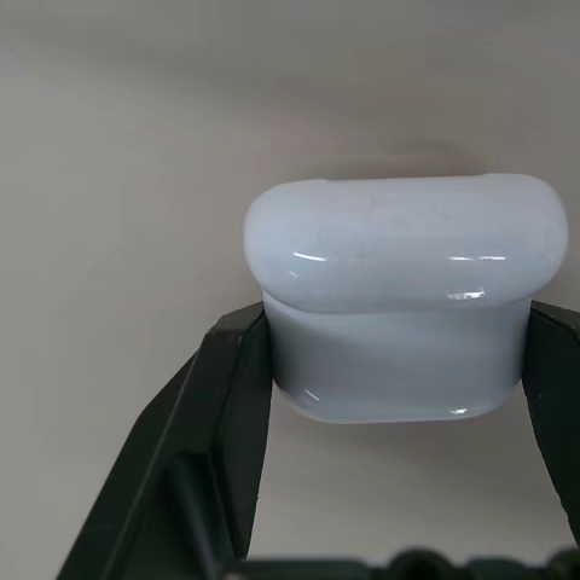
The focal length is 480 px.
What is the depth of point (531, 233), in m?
0.074
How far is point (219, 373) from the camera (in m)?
0.071
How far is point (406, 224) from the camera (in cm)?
7.5
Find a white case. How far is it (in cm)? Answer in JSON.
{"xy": [401, 295], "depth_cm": 7.7}
